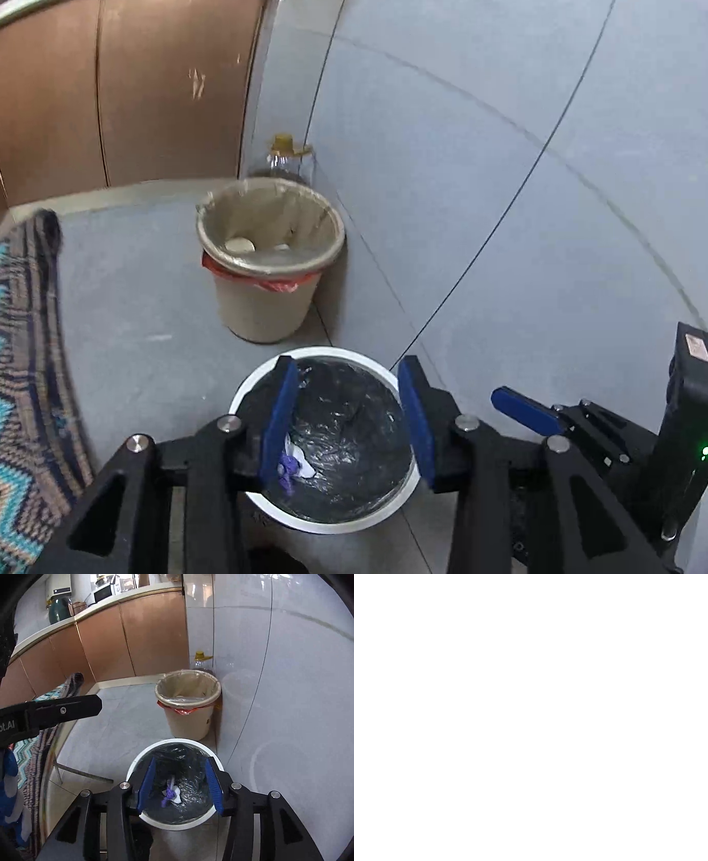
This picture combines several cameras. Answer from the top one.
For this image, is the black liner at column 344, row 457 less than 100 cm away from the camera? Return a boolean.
True
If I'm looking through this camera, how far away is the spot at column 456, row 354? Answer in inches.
Approx. 14.5 in.
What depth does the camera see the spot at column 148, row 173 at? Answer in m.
Approx. 0.791 m.
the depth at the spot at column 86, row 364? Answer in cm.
Approx. 49.8 cm.
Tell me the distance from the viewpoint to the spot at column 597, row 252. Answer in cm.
Approx. 19.9 cm.
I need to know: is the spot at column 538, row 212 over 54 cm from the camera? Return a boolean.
False
